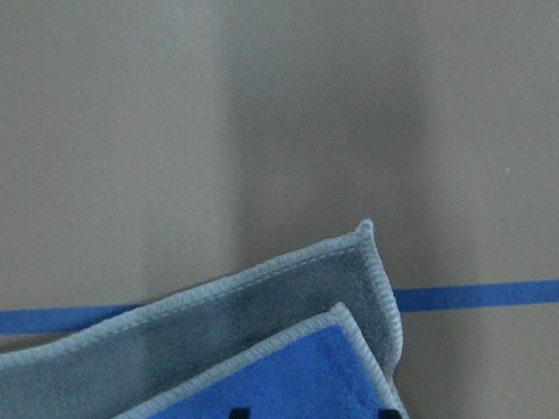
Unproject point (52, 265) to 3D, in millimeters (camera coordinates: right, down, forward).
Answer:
(-108, 27, 191)

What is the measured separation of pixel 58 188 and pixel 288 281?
0.119 meters

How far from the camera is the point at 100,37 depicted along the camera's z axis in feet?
0.651

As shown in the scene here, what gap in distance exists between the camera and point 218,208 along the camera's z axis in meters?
0.197

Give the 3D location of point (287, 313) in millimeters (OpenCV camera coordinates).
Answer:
(4, 51, 197)

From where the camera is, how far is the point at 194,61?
0.201 metres

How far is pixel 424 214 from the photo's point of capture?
0.656ft

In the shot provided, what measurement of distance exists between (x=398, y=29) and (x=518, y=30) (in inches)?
2.48

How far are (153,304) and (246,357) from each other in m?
0.051

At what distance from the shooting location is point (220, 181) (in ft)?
0.650

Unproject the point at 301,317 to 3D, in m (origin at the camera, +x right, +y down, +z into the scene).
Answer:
(0.010, 0.053, 0.196)

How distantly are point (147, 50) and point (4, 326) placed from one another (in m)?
0.149

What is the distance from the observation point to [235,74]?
7.92 inches

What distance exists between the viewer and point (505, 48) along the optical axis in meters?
0.208

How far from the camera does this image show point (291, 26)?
8.04 inches

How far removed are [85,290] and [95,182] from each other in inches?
2.02

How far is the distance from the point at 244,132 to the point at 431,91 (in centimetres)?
9.6

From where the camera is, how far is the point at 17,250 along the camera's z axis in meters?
0.191
